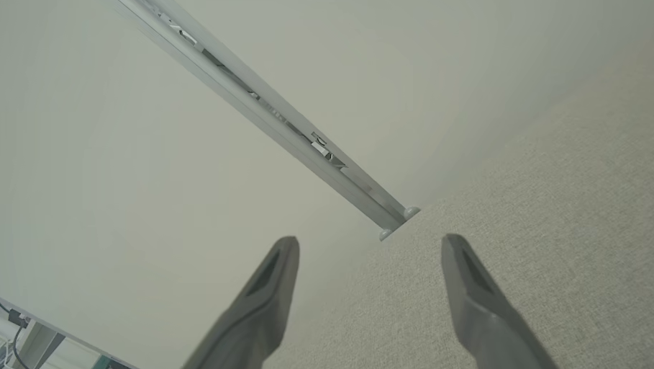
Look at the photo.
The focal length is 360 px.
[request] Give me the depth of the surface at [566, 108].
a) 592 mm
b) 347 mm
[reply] b) 347 mm
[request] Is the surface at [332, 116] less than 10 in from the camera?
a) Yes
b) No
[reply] b) No
